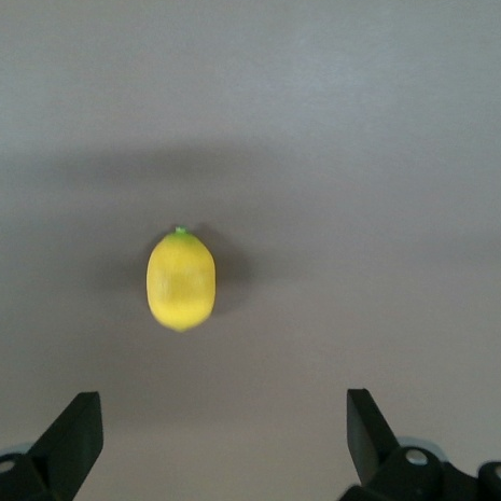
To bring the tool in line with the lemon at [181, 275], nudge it left.
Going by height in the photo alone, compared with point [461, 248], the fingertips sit lower.
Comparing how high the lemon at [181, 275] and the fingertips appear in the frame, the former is higher.
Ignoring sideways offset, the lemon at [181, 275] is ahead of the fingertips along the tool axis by 7.7 in.
